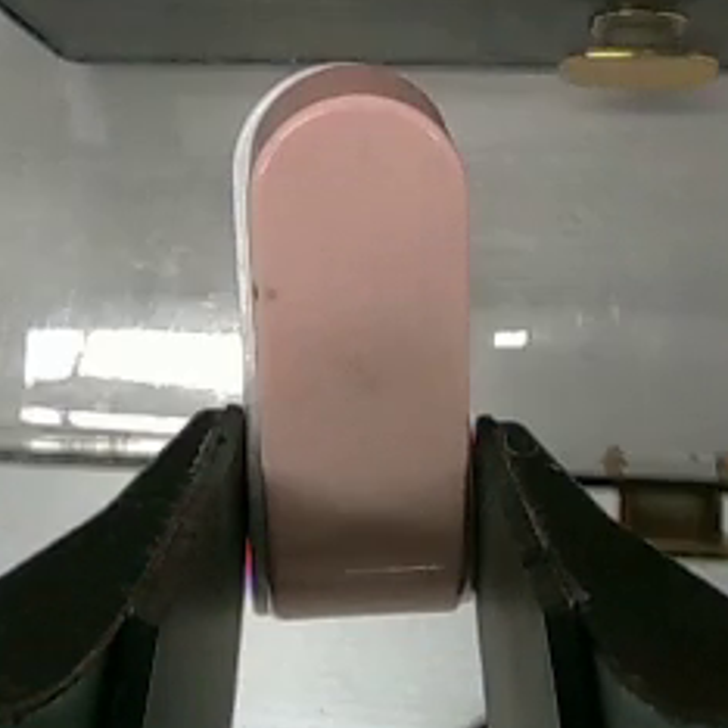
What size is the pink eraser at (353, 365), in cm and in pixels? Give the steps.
Real span ≈ 6.1 cm
Edge pixels: (349, 66), (357, 613)
Span in the image = √((357 − 349)² + (613 − 66)²) = 547 px
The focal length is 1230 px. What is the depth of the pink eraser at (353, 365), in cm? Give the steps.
Distance = focal length × real span ÷ span in the image = 1230 × 6.1 ÷ 547 = 13.7 cm
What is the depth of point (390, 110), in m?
0.122
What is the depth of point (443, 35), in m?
0.326
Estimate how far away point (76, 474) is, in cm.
36.2
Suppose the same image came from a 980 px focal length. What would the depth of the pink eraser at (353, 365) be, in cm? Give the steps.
Distance = focal length × real span ÷ span in the image = 980 × 6.1 ÷ 547 = 10.9 cm
